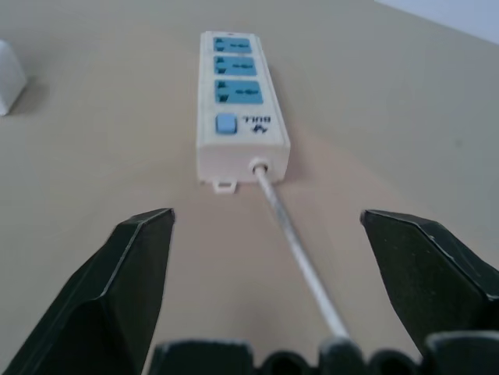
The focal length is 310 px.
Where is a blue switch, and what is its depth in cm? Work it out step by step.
Location: (226, 120)
Edge pixels: (216, 123), (236, 123)
Apparent size = 236 - 216 = 20 px
Physical size ≈ 1.3 cm
Distance = focal length · physical size / apparent size = 310 · 1.3 / 20 = 20.1 cm
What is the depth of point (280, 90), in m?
0.303
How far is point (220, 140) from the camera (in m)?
0.189
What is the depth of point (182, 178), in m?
0.222
